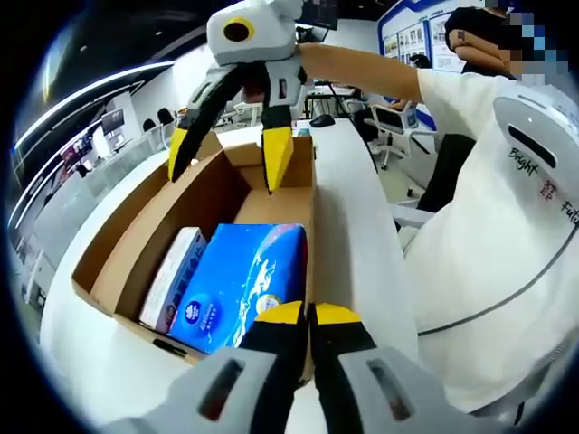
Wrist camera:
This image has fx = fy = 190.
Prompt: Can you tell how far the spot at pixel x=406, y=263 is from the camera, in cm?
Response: 22.1

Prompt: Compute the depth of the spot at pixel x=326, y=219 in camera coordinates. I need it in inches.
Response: 10.8

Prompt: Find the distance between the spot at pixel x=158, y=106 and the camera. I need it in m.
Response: 3.203

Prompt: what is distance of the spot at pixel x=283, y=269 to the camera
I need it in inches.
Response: 6.0

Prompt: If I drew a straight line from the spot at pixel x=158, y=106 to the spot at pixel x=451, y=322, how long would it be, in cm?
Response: 581.3

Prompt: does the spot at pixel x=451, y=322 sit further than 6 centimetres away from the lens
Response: Yes.

